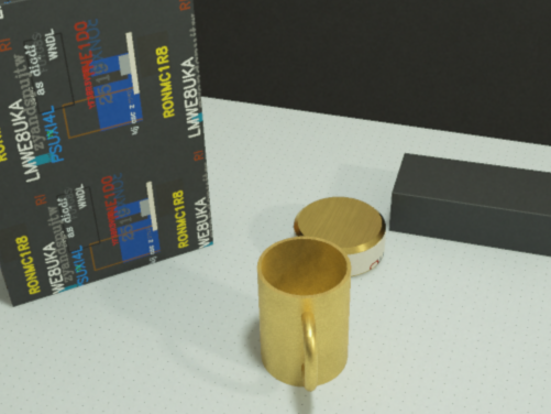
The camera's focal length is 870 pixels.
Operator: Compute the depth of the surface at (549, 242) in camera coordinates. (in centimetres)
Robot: 80.5 centimeters
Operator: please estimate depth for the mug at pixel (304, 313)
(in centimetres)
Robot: 64.4 centimeters
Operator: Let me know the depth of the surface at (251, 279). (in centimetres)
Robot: 79.8 centimeters
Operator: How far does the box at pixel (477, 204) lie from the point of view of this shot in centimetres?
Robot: 80.3 centimeters
